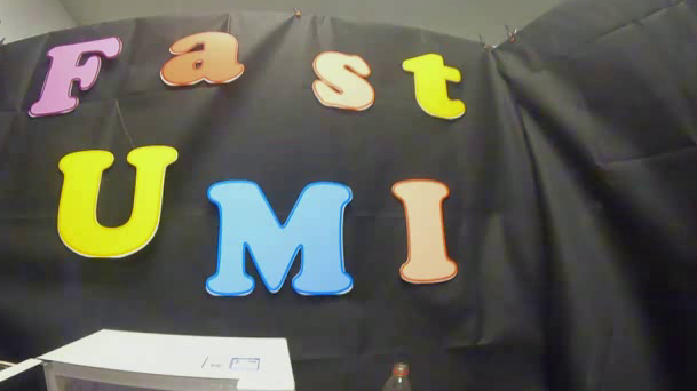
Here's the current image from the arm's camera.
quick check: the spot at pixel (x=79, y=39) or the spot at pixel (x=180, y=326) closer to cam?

The spot at pixel (x=180, y=326).

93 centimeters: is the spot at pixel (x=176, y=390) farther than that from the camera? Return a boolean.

False

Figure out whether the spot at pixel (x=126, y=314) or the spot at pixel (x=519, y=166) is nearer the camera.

The spot at pixel (x=126, y=314).

